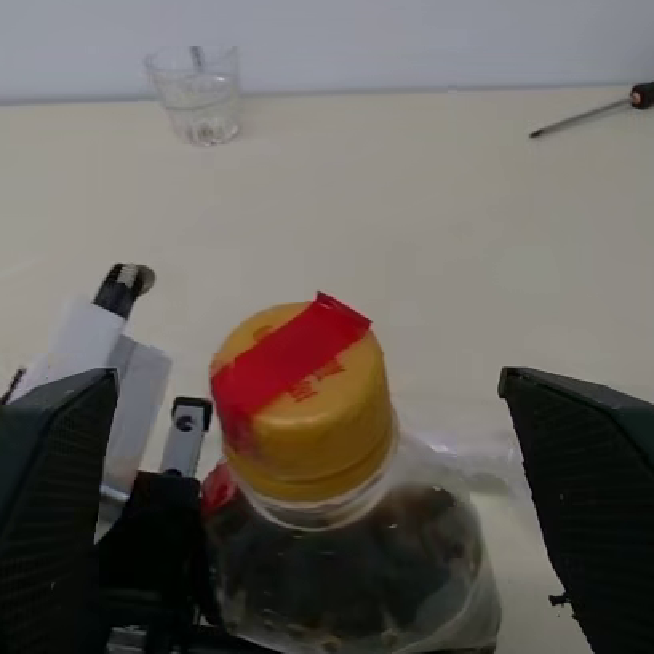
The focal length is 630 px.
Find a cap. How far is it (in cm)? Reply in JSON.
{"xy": [303, 398], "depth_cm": 9.1}
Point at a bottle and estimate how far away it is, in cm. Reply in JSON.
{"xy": [342, 582], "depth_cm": 11.4}
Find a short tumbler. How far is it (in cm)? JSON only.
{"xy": [195, 95], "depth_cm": 56.8}
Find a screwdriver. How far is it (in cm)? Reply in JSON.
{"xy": [635, 95], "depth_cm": 52.8}
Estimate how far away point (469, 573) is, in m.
0.123
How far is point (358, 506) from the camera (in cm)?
10.5
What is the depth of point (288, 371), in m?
0.094
